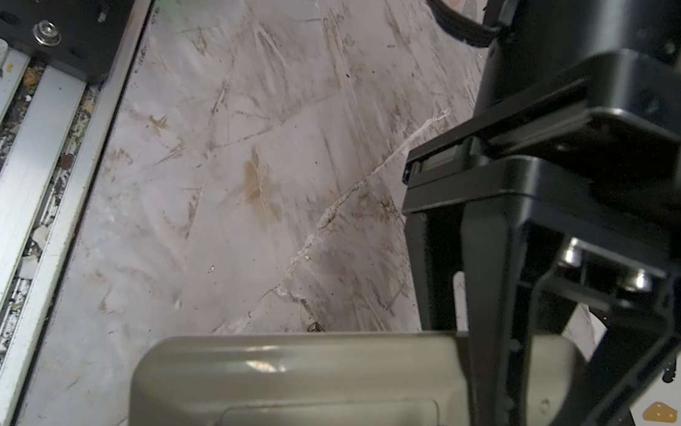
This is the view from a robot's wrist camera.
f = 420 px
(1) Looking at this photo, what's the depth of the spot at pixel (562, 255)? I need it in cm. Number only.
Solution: 10.1
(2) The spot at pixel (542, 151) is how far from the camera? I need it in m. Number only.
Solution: 0.107
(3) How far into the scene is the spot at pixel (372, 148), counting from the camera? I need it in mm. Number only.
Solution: 424
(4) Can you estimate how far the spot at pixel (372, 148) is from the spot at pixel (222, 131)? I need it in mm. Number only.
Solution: 166
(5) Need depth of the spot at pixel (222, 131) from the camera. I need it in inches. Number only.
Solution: 12.2
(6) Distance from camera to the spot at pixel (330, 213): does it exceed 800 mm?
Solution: no
